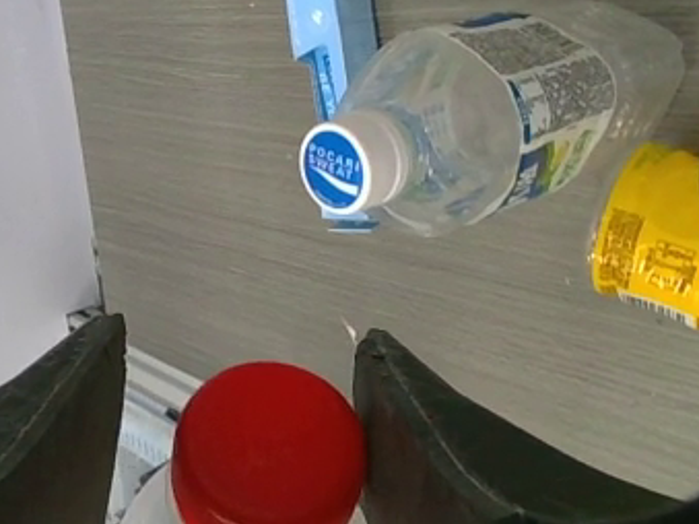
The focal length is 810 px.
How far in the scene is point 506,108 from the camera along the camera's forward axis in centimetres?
25.9

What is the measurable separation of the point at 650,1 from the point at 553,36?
9.1cm

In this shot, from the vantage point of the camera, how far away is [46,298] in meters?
0.81

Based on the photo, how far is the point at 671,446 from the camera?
42.9cm

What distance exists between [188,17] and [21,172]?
0.29 m

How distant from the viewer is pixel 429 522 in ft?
0.29

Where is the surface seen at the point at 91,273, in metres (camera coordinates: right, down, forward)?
(-0.279, 0.012, 0.848)

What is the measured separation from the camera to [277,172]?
55.6cm

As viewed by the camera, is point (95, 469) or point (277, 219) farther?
point (277, 219)

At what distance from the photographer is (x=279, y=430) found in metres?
0.13

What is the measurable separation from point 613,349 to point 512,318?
0.06 metres

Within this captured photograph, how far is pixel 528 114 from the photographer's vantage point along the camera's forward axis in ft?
0.87

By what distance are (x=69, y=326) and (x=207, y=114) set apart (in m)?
0.37

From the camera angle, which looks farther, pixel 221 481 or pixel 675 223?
pixel 675 223

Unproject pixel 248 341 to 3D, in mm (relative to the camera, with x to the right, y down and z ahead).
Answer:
(-81, 63, 636)

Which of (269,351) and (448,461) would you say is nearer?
(448,461)

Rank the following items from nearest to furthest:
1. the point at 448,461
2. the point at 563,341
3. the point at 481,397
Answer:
the point at 448,461
the point at 563,341
the point at 481,397

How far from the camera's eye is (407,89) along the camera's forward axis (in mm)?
258

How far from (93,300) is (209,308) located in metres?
0.26

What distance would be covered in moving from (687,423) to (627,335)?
0.166 feet

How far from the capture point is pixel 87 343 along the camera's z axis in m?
0.13

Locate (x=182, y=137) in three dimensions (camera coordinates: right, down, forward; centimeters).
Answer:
(-13.0, -9.7, 61.5)

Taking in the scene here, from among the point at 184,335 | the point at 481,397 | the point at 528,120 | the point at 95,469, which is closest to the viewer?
the point at 95,469
